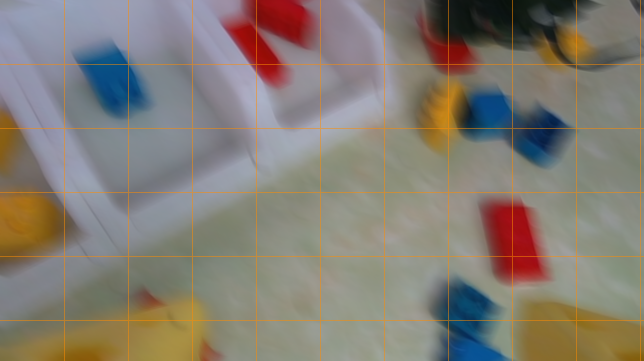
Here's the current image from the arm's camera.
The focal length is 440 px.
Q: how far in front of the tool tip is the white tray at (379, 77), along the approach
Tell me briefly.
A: 288 mm forward.
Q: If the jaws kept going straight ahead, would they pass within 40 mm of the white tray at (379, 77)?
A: Nope
